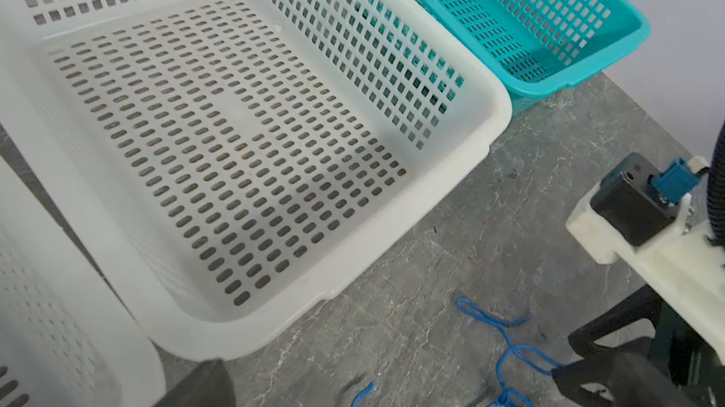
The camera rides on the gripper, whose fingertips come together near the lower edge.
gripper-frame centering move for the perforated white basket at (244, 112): left 13.9cm, down 5.0cm
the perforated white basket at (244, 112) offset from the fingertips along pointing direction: 27.1cm
